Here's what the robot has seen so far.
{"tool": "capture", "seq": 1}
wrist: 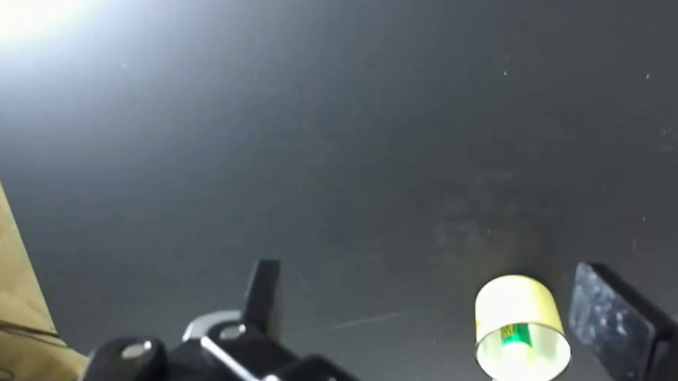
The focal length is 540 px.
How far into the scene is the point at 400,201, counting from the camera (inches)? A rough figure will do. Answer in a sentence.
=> Relative to the camera, the point at 400,201 sits at a depth of 23 inches.
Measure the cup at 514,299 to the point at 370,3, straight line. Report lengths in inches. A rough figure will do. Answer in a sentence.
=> The point at 370,3 lies at a distance from the cup at 514,299 of about 13 inches.
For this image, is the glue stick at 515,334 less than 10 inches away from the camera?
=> No
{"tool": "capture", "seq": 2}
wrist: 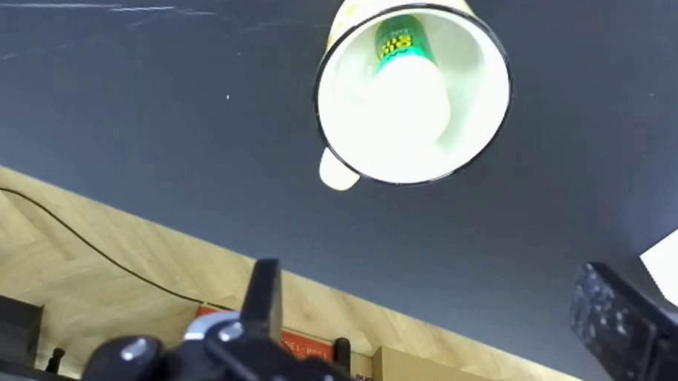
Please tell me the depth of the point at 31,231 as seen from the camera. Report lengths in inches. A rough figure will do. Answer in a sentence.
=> The distance between the lens and the point at 31,231 is 55 inches.
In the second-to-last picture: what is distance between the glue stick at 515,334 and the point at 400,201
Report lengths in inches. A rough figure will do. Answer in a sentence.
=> A straight line from the glue stick at 515,334 to the point at 400,201 would be 7 inches long.
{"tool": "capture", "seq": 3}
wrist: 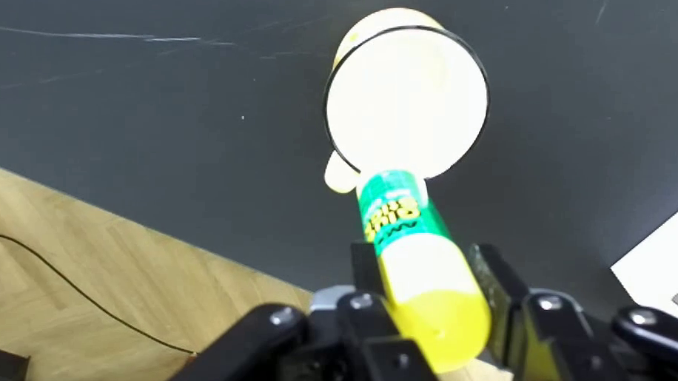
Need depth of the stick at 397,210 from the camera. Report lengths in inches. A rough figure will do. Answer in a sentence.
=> The stick at 397,210 lies at roughly 7 inches from the camera.
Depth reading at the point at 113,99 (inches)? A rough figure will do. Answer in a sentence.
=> The distance between the camera and the point at 113,99 comes out to 16 inches.
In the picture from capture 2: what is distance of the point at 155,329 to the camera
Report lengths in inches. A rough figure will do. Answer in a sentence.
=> The point at 155,329 appears at a camera distance of 64 inches.
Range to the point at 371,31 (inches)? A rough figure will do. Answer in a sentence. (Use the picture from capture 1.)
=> The z-distance from the camera to the point at 371,31 is 20 inches.
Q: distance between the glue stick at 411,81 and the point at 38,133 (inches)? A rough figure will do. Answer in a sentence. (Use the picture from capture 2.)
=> The segment joining the glue stick at 411,81 and the point at 38,133 has a length of 11 inches.
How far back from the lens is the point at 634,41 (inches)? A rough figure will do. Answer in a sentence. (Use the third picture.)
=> In camera coordinates, the point at 634,41 has a depth of 15 inches.
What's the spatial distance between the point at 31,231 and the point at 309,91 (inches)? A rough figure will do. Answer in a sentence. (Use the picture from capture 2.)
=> The 3D distance between the point at 31,231 and the point at 309,91 comes to 52 inches.
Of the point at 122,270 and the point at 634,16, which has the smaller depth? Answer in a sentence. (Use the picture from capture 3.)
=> Weighing the point at 122,270 against the point at 634,16 for camera distance, the nearer is the point at 634,16.
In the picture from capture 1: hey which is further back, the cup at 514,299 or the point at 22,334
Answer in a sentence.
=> Of the cup at 514,299 and the point at 22,334, the camera is farther from the point at 22,334.
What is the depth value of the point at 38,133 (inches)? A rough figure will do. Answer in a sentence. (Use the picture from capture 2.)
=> Measured from the camera, the point at 38,133 is 15 inches away.
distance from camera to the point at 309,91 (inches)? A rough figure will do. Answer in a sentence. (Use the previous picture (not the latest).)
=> The distance between the camera and the point at 309,91 comes out to 14 inches.
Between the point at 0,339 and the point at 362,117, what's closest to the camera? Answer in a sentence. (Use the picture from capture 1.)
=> Between the point at 0,339 and the point at 362,117, the one more in the foreground is the point at 362,117.
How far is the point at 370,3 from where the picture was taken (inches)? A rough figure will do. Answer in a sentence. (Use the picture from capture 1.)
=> From where the picture was taken, the point at 370,3 is about 19 inches away.
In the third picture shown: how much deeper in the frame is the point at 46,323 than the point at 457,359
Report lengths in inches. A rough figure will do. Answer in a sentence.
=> Measured from the camera, the point at 46,323 sits behind the point at 457,359 by 53 inches.
